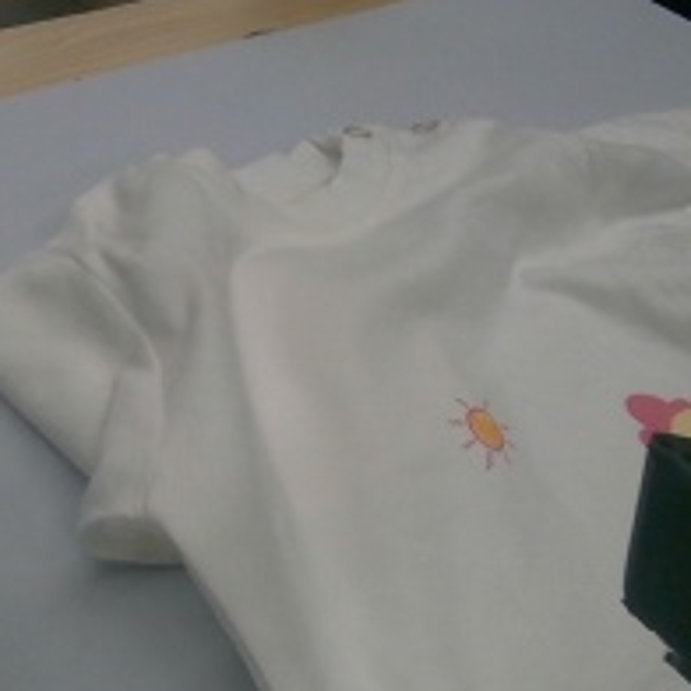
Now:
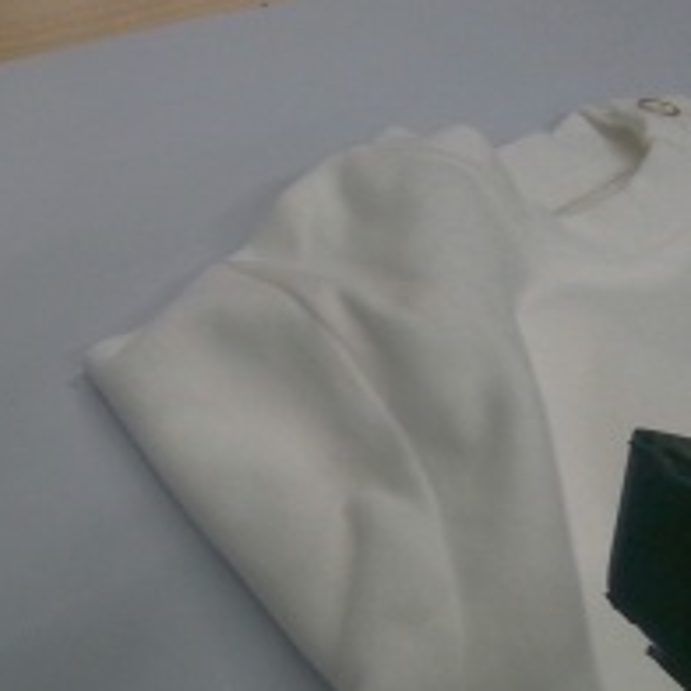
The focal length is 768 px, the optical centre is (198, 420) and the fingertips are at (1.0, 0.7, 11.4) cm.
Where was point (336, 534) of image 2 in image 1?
[100, 396]
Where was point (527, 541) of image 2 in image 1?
[203, 369]
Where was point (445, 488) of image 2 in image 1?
[165, 356]
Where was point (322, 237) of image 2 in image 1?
[100, 225]
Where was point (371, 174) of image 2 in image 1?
[133, 182]
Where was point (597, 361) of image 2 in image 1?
[288, 288]
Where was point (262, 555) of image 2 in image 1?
[56, 418]
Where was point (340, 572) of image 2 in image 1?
[100, 414]
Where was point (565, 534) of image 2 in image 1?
[238, 368]
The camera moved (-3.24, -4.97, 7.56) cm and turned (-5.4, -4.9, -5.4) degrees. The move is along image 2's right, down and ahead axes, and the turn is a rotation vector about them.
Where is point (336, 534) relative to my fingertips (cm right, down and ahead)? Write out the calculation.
In image 1: (100, 396)
Lens distortion: small
Without the rotation = (100, 396) rotated by (5.4, 4.9, 5.4) degrees = (172, 318)
Parallax in y = 318 - 534 = -216 px
Pixels from centre = 318 - 420 = -102 px
Depth = (focal length × move down - pixels from centre × move ahead) / parallax = (768 × (-4.97) - (-102) × 7.56) / (-216) = (-3816.96 - (-771.12)) / (-216) = -3045.84 / (-216) = 14.1 cm
Right of the camera = (x - centre x) × depth / focal length = (336 - 198) × 14.1 / 768 = 2.5 cm
Down from the camera = (y - centre y) × depth / focal length = (534 - 420) × 14.1 / 768 = 2.1 cm
Offset = (right, down, depth) - fingertips = (2.5, 2.1, 14.1) - (1.0, 0.7, 11.4) = (1.5, 1.4, 2.7) cm
Between the fingers? no
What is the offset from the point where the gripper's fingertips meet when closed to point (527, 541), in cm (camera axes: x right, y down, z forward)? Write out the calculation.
In image 1: (203, 369)
Lens distortion: small
Without the rotation = (203, 369) rotated by (5.4, 4.9, 5.4) degrees = (278, 299)
Parallax in x = 278 - 527 = -249 px
Pixels from centre = 278 - 198 = 80 px
Depth = (focal length × move right - pixels from centre × move ahead) / parallax = (768 × (-3.24) - 80 × 7.56) / (-249) = (-2488.32 - 604.8) / (-249) = -3093.12 / (-249) = 12.4 cm
Right of the camera = (x - centre x) × depth / focal length = (527 - 198) × 12.4 / 768 = 5.3 cm
Down from the camera = (y - centre y) × depth / focal length = (541 - 420) × 12.4 / 768 = 2.0 cm
Offset = (right, down, depth) - fingertips = (5.3, 2.0, 12.4) - (1.0, 0.7, 11.4) = (4.3, 1.3, 1.0) cm
Between the fingers? maybe
